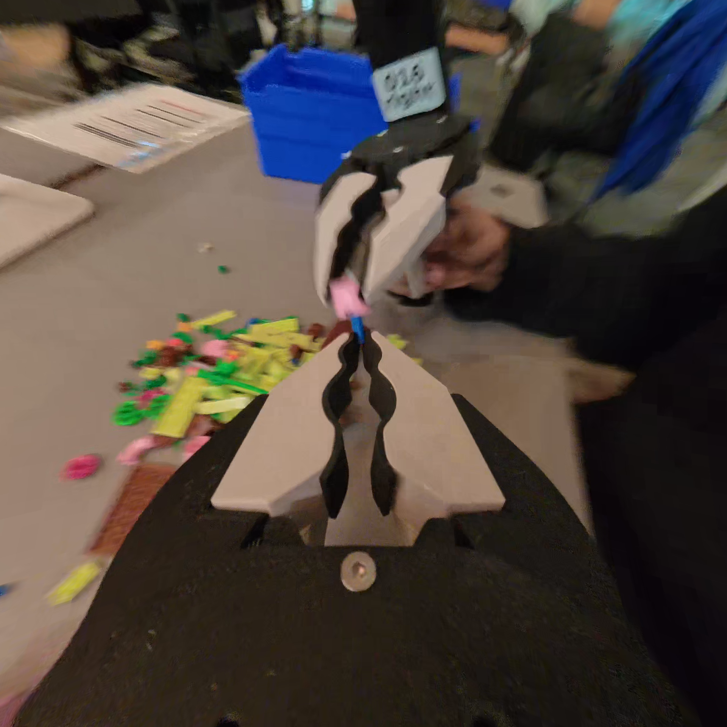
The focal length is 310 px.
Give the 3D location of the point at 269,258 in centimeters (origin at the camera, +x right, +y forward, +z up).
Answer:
(-10.1, 32.8, 11.3)

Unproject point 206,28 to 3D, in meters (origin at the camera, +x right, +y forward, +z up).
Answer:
(-0.873, 1.697, 1.863)

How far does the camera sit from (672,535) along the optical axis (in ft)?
0.594

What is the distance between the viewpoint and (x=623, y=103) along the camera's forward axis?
140.8 centimetres

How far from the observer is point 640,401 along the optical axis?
0.234 meters

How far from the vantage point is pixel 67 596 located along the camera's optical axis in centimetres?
14.8

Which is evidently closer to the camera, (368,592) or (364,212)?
(368,592)

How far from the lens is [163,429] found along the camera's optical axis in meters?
0.196

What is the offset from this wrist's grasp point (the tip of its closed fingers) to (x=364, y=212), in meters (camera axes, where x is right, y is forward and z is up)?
(0.001, 0.020, 0.071)

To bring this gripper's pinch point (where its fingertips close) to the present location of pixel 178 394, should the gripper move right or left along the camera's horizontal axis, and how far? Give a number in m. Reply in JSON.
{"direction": "left", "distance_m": 0.127}

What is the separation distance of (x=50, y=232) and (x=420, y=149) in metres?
0.363

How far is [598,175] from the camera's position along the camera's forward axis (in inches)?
94.13

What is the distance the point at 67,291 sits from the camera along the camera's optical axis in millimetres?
265

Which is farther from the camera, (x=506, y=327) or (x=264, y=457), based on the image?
(x=506, y=327)

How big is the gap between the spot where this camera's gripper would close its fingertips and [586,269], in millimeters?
247

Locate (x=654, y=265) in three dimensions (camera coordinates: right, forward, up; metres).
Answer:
(0.253, 0.265, 0.085)

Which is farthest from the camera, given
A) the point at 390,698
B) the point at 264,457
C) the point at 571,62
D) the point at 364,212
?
the point at 571,62

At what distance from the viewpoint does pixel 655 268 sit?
0.264 m

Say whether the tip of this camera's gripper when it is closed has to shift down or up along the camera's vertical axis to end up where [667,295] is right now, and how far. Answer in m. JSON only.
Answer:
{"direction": "up", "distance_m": 0.043}

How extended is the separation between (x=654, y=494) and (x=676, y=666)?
8.7 centimetres

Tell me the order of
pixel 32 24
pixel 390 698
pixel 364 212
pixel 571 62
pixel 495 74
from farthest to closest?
pixel 495 74 → pixel 571 62 → pixel 32 24 → pixel 364 212 → pixel 390 698

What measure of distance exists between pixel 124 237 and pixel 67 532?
28.3cm

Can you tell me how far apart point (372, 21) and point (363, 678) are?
10.21 inches

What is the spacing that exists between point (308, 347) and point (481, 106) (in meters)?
4.204

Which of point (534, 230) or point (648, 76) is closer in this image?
point (534, 230)

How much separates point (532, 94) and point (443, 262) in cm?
217.0

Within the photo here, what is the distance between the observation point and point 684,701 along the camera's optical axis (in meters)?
0.154
